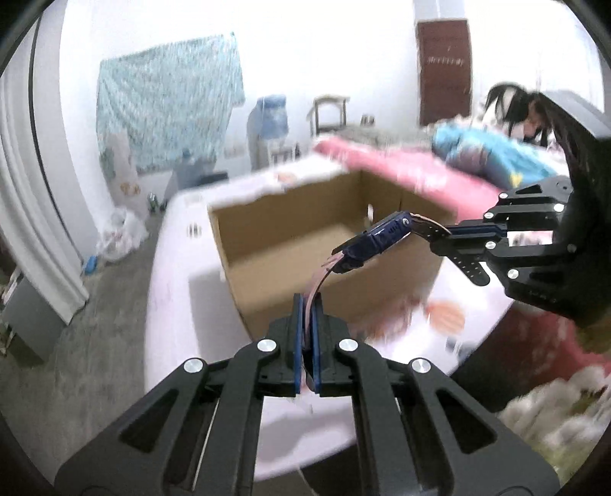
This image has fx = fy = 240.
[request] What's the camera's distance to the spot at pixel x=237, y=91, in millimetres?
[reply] It's about 1655mm away.
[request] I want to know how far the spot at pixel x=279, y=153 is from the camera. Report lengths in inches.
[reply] Somewhere near 76.6in.
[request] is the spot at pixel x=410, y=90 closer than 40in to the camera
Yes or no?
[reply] No
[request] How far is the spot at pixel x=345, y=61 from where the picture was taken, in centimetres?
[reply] 186.4cm.
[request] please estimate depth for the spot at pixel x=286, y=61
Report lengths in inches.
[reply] The camera is 65.6in from the spot at pixel x=286, y=61.
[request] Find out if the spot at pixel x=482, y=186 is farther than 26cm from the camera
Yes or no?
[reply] Yes
